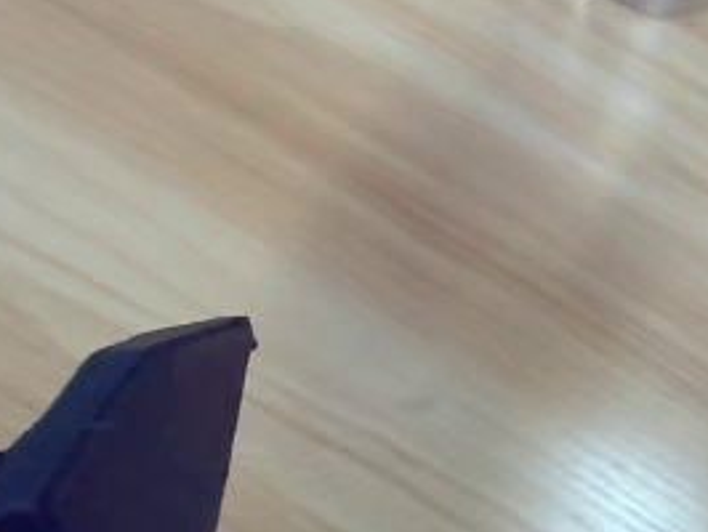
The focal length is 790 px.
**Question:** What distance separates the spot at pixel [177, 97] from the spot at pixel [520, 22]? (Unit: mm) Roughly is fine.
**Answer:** 126

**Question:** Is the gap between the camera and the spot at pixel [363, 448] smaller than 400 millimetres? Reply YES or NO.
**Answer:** YES.

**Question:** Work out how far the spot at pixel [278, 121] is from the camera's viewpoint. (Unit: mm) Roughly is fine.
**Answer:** 305

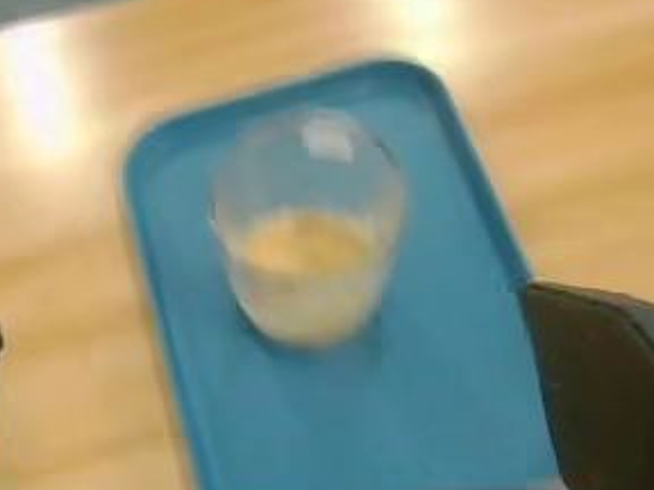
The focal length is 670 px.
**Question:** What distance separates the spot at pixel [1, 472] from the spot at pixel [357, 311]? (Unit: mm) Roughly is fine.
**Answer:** 177

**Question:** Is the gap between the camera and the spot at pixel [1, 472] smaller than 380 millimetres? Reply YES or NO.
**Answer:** YES.

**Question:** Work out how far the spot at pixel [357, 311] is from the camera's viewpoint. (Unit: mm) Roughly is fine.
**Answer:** 291

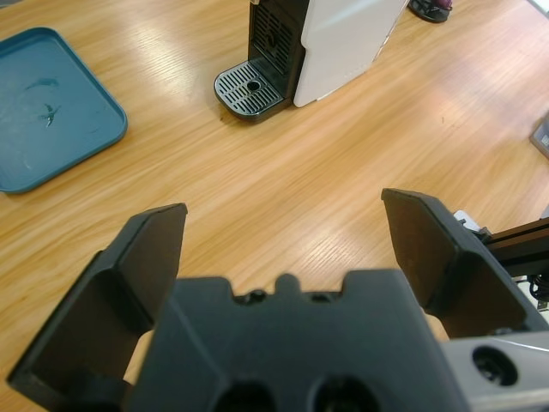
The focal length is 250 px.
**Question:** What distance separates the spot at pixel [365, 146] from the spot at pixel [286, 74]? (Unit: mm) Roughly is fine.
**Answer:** 158

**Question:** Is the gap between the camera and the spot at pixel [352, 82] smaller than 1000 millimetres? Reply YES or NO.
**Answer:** YES.

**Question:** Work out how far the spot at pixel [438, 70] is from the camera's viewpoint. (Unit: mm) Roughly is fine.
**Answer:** 484

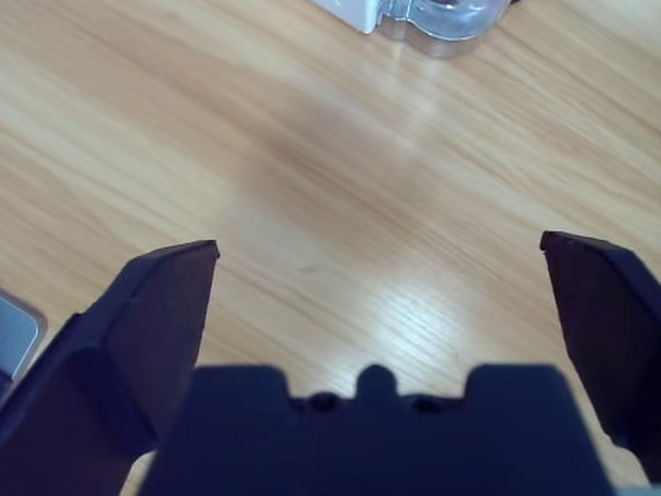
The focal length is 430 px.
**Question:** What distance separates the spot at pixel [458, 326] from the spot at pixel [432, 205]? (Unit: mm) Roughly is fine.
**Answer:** 84

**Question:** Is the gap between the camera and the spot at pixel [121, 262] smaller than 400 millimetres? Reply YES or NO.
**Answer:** YES.

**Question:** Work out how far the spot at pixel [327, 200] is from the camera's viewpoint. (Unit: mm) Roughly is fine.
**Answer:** 292

